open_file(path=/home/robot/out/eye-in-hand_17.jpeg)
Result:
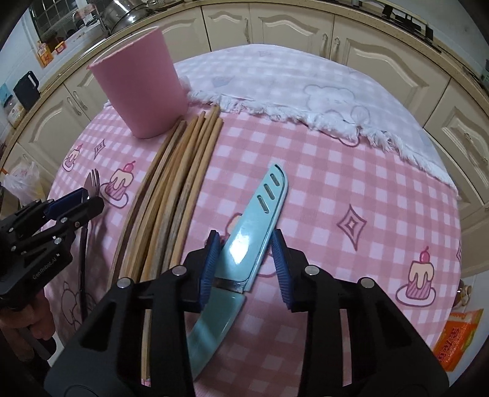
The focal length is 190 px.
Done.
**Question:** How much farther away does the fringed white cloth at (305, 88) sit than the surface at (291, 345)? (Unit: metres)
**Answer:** approx. 0.110 metres

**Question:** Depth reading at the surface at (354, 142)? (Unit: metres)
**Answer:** approx. 0.159 metres

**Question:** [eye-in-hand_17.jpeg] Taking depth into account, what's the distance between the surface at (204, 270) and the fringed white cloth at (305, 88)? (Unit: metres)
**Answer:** approx. 0.219 metres

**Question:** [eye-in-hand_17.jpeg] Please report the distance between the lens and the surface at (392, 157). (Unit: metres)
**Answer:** approx. 0.147 metres

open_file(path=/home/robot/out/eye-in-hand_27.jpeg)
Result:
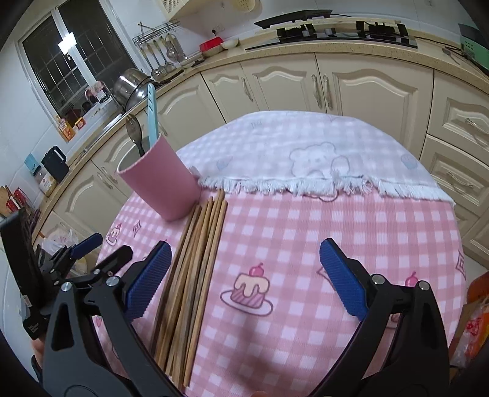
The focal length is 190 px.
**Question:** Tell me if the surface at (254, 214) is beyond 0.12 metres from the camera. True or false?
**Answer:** true

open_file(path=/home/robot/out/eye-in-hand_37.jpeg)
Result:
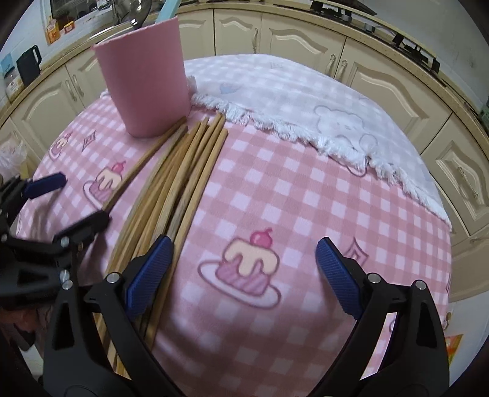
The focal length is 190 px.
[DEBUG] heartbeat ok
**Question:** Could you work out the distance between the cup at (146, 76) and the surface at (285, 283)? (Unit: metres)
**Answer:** approx. 0.186 metres

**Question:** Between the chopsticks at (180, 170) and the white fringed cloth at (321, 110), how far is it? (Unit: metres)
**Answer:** approx. 0.170 metres

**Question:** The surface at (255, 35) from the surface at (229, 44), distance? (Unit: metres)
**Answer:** approx. 0.233 metres

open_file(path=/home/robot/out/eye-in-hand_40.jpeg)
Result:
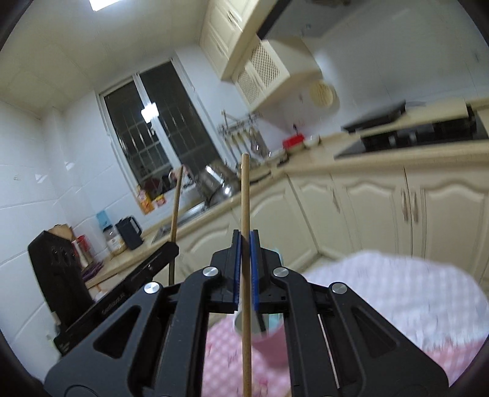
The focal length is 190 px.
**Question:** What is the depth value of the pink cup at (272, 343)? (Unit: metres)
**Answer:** approx. 0.178 metres

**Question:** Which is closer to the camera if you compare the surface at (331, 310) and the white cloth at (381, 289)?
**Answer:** the surface at (331, 310)

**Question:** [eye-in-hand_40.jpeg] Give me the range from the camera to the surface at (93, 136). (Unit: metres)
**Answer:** approx. 1.271 metres

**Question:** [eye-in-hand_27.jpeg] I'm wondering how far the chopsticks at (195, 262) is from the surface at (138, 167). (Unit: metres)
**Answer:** approx. 0.128 metres

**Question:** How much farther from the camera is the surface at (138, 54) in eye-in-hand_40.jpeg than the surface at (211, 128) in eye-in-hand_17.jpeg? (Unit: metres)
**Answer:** 1.106 metres

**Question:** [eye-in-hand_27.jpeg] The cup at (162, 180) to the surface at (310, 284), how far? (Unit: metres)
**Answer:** approx. 0.204 metres

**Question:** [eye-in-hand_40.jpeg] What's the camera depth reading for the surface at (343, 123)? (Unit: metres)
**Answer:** approx. 1.240 metres

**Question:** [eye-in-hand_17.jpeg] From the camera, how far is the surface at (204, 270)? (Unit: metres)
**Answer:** approx. 0.082 metres

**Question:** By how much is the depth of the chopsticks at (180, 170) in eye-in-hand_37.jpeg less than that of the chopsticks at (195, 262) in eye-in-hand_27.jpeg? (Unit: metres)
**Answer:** 0.051 metres

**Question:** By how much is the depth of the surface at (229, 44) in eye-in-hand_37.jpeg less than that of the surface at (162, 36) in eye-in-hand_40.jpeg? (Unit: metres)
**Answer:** 0.370 metres

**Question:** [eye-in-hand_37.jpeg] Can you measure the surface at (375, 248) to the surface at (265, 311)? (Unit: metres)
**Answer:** approx. 0.097 metres

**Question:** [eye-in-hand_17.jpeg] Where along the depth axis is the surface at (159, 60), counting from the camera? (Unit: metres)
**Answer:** approx. 0.134 metres

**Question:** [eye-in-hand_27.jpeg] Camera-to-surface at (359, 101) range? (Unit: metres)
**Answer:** approx. 0.512 metres

